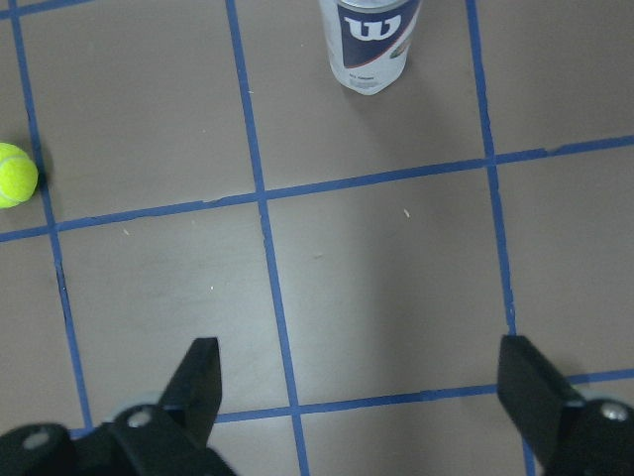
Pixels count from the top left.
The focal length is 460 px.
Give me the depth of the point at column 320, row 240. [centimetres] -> 48.8 cm
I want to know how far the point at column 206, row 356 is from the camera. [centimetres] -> 13.1 cm
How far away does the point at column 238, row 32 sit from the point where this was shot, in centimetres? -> 47.9 cm
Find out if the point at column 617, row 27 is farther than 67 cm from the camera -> No
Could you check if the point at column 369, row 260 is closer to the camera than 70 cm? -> Yes
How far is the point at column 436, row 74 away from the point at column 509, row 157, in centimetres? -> 11.1 cm
